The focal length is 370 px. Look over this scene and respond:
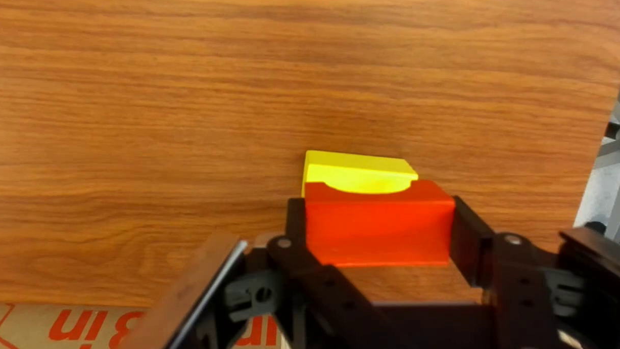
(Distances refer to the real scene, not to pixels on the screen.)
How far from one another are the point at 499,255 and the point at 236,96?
0.165 m

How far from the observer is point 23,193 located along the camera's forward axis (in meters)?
0.238

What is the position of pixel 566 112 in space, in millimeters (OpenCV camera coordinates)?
(156, -38, 227)

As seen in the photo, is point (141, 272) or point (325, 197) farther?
point (141, 272)

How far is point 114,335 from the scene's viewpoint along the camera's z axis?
0.860ft

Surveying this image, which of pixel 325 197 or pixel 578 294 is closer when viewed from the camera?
pixel 578 294

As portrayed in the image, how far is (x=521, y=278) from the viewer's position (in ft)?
0.307

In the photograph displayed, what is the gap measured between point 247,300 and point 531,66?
0.208 meters

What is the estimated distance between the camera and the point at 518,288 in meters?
0.089

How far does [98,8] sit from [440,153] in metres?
0.212

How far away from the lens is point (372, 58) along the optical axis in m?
0.215

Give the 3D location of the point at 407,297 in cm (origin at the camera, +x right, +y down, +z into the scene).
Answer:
(7.1, 9.0, 27.1)

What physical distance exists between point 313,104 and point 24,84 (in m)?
0.165

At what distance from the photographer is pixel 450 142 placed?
23.3 centimetres

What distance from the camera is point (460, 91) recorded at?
0.222 meters

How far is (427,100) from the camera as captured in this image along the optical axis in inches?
8.80

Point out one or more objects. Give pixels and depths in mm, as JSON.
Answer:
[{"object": "red block", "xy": [378, 233], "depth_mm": 154}]
